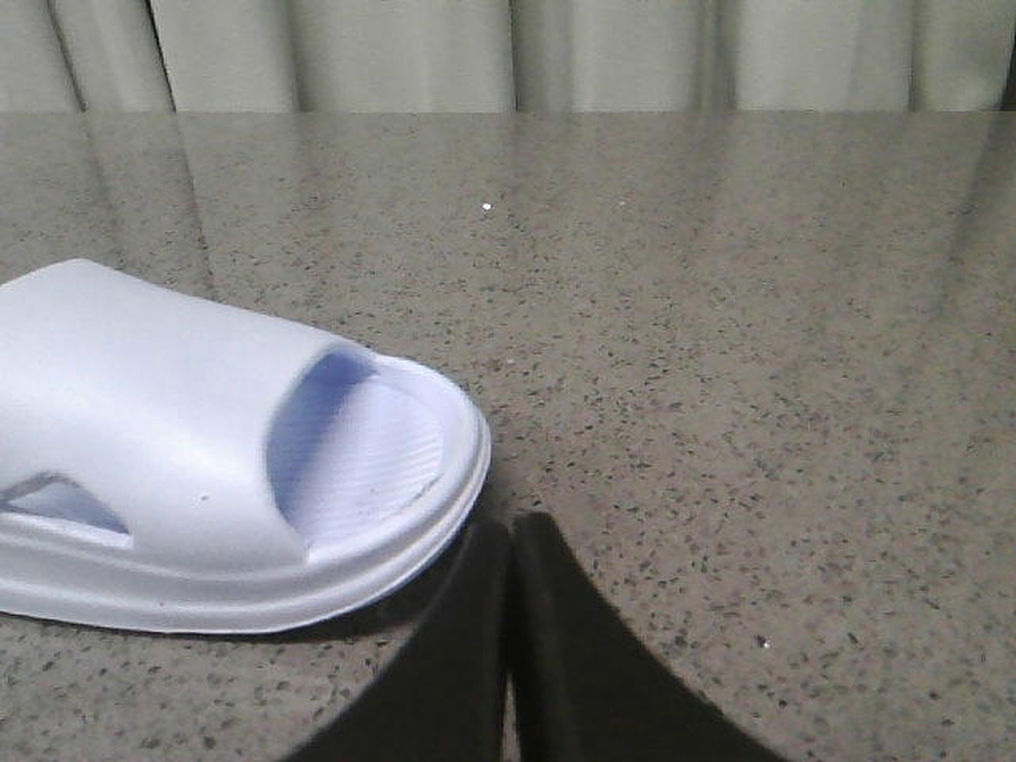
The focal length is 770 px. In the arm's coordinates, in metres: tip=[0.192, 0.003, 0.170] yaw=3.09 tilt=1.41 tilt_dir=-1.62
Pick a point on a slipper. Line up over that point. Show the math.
Slipper: pixel (205, 459)
Where the gripper would land: below the picture
Error right in the picture ≈ -0.067 m
Error up in the picture ≈ 0.052 m
Picture right, in the arm's axes = (cos(yaw), sin(yaw)) = (cos(3.09), sin(3.09)) = (-0.999, 0.052)
Picture up, in the arm's axes = (-sin(yaw), cos(yaw)) = (-0.052, -0.999)
Move = error right · picture right + error up · picture up = -0.067 · (-0.999, 0.052) + 0.052 · (-0.052, -0.999) = (0.064, -0.055) m
Goal = tip + move = (0.192, 0.003) + (0.064, -0.055) = (0.256, -0.052) m
Distance to move = √(0.064² + (-0.055)²) = 0.084 m
Already lined up (within 0.02 m)? 0.084 ≥ 0.02, so no
